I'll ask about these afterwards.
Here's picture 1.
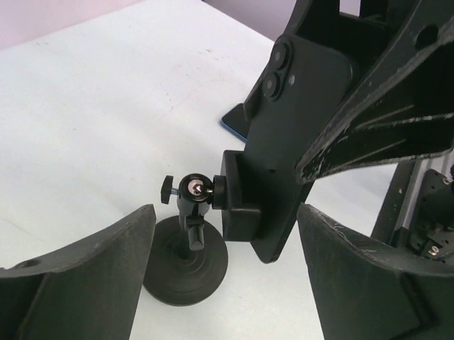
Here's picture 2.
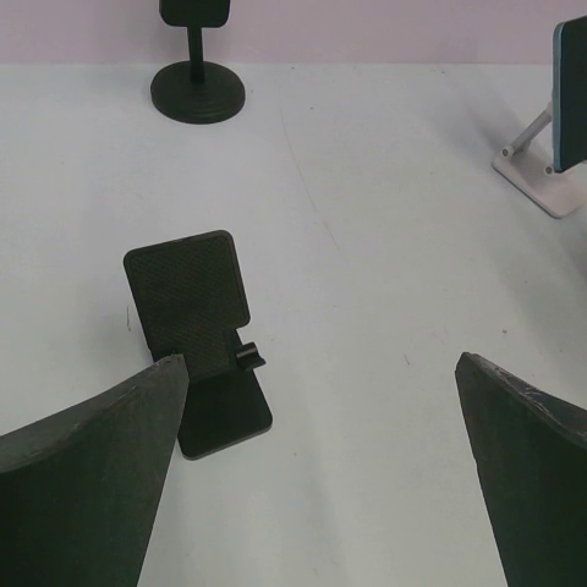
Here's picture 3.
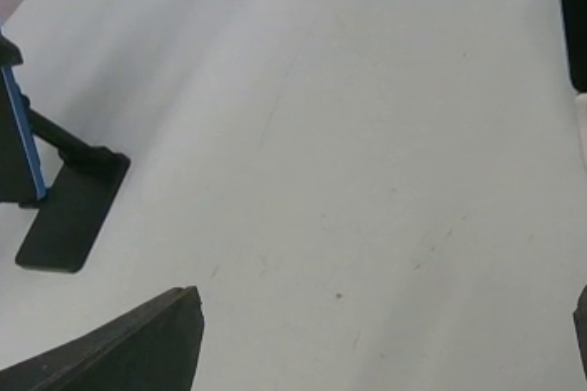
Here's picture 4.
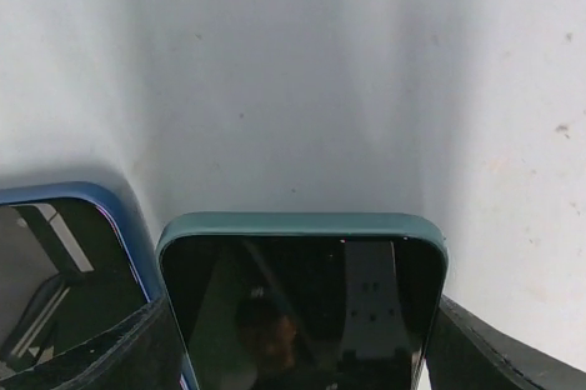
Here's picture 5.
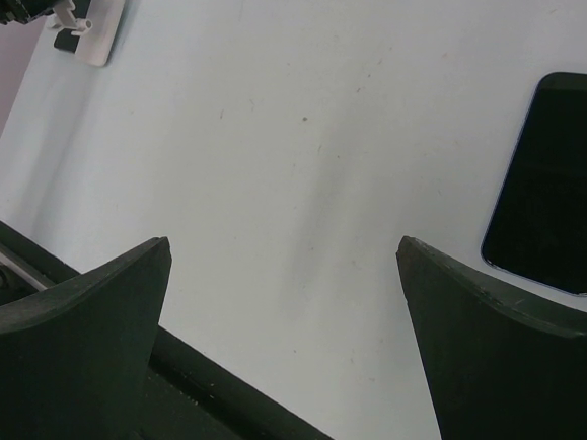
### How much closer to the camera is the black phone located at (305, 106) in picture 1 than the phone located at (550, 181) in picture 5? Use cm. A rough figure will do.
11cm

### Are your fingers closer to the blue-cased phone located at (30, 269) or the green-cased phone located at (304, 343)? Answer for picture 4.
the green-cased phone

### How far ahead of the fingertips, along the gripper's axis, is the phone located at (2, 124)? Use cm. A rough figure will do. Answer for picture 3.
approx. 28cm

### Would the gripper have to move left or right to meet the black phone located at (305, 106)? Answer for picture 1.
right

